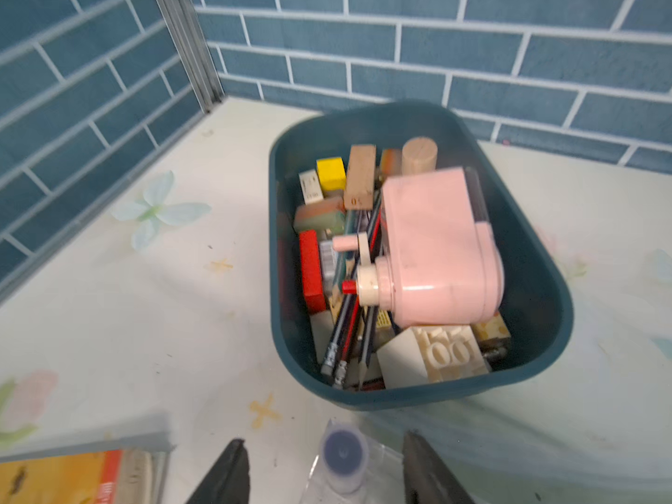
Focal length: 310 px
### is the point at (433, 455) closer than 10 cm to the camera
yes

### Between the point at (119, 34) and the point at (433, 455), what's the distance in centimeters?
about 52.0 cm

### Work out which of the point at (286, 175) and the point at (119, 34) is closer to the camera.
the point at (286, 175)

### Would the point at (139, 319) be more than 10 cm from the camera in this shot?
yes

